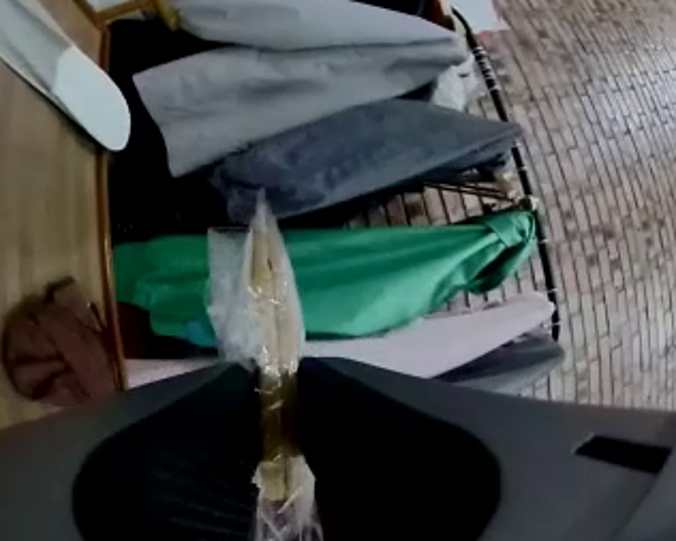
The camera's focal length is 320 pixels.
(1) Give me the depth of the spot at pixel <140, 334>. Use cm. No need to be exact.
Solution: I'd estimate 55 cm.
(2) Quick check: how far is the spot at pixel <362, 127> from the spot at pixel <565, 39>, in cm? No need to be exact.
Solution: Somewhere around 133 cm.
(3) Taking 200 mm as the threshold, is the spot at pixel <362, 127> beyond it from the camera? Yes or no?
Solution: yes
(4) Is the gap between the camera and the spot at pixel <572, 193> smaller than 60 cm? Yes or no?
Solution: no
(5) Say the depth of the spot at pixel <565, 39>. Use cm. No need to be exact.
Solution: Roughly 103 cm from the viewpoint.
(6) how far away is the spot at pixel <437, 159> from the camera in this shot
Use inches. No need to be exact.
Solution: Approximately 18 in.
